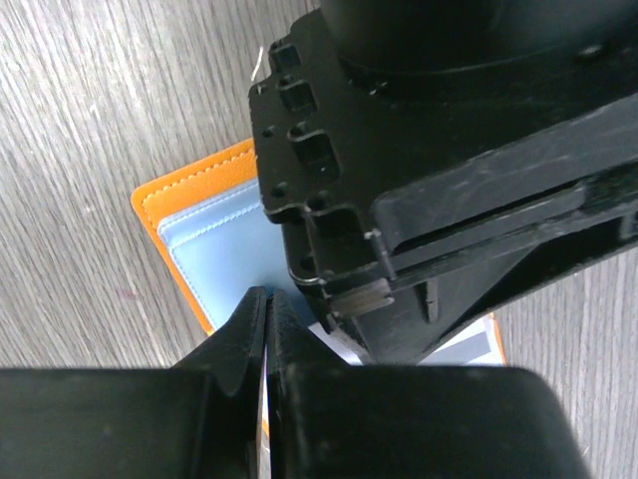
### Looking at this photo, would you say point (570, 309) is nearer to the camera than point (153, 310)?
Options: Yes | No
No

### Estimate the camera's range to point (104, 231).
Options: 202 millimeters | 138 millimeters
138 millimeters

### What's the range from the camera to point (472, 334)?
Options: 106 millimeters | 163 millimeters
163 millimeters

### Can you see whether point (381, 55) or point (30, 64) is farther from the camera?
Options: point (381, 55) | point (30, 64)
point (30, 64)

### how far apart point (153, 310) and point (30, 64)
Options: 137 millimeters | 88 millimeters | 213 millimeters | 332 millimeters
88 millimeters

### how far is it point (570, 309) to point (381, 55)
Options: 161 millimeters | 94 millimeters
161 millimeters

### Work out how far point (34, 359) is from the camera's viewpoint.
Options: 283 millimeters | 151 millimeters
151 millimeters

